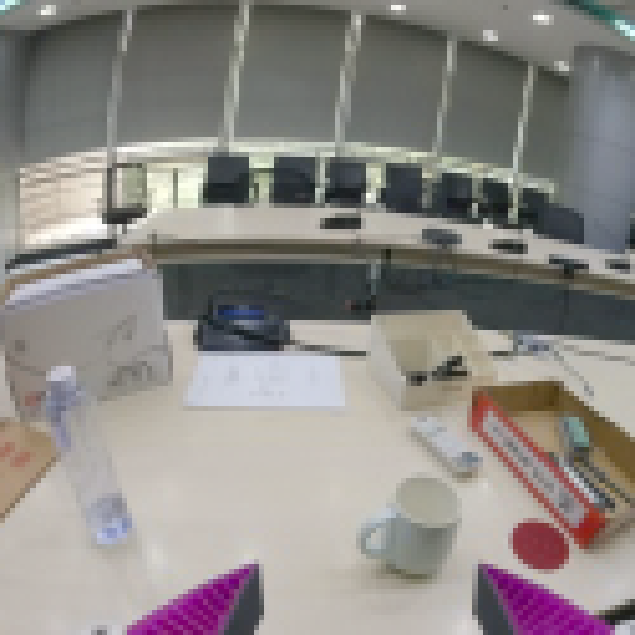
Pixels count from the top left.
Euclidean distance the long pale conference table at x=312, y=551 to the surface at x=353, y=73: 5.7 m.
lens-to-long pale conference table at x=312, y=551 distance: 0.5 m.
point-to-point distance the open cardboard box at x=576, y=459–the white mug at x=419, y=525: 0.4 m.
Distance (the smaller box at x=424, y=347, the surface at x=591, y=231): 4.4 m.
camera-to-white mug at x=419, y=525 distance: 0.4 m.
